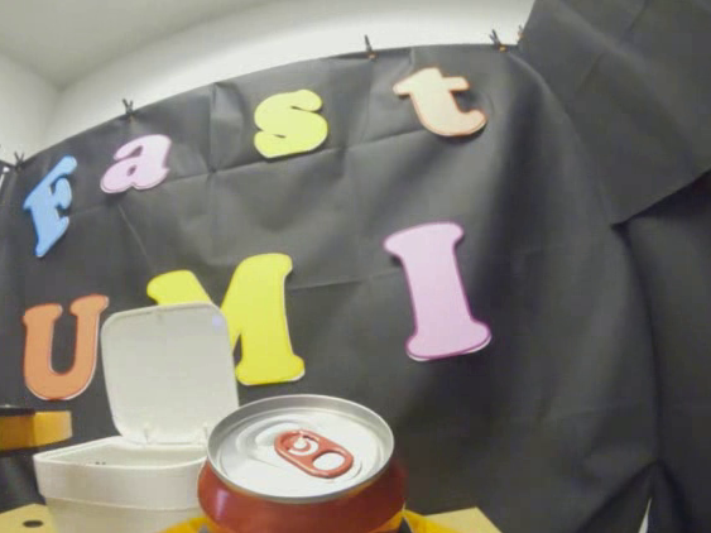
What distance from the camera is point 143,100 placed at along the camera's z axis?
1.148 meters

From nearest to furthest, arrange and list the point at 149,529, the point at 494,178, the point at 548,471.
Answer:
the point at 149,529, the point at 548,471, the point at 494,178

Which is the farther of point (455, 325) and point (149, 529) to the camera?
point (455, 325)

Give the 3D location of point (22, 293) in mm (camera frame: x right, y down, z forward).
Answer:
(-958, 34, 878)

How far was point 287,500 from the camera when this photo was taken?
0.262ft

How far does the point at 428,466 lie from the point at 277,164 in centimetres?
82.2

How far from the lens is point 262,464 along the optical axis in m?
0.091

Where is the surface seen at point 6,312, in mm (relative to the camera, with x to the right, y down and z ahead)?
(-1007, 93, 846)

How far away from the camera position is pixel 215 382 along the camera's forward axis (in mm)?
445

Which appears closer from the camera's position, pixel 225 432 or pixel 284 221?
pixel 225 432

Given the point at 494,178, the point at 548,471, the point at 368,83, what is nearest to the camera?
the point at 548,471

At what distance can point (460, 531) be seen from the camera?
1.809ft

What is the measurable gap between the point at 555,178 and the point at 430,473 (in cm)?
73.2

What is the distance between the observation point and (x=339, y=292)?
801 mm

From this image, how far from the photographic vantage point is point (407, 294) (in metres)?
0.762

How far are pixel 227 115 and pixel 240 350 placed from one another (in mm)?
734

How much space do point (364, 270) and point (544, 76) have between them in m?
0.754

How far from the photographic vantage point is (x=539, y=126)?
82.4 centimetres

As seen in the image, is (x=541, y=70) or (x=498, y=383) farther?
(x=541, y=70)

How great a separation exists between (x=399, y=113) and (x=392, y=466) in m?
0.963

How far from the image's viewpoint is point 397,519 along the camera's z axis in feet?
0.310

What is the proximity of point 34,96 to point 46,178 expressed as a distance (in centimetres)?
130.1

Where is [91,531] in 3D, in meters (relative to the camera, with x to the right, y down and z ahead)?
(-0.239, 0.261, 0.229)
